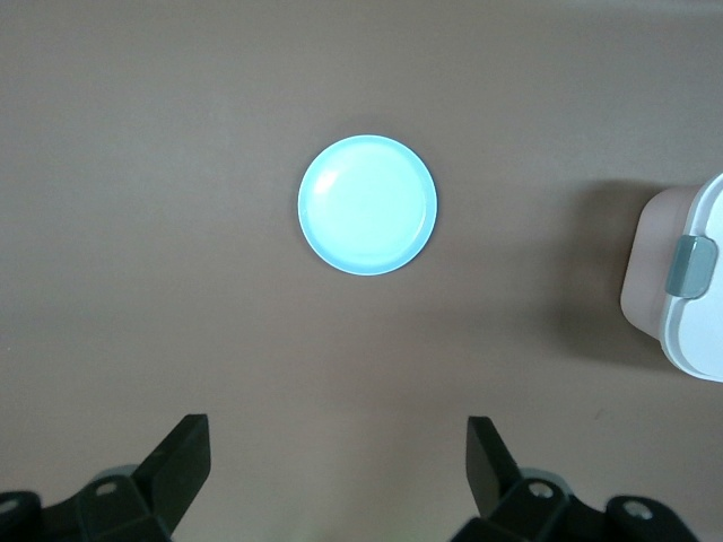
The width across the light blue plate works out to 0.19 m.
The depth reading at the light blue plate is 0.59 m.
